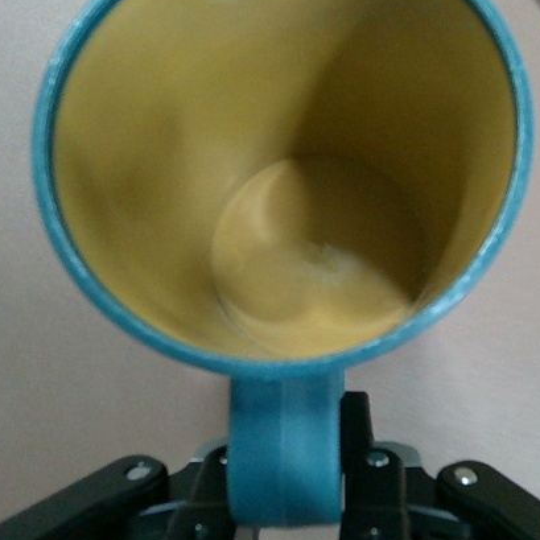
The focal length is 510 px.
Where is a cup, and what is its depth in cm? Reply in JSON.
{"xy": [283, 131], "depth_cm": 16.3}
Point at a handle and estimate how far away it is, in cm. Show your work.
Pixel: (283, 470)
Endpoints: (229, 446), (340, 450)
Apparent size = sqrt((340 - 229)^2 + (450 - 446)^2) = 111 px
Real size ≈ 2.1 cm
Distance from the camera = focal length * real size / apparent size = 510 * 2.1 / 111 = 9.6 cm
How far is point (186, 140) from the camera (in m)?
0.134
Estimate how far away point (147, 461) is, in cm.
11.3
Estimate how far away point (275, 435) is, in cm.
9.5
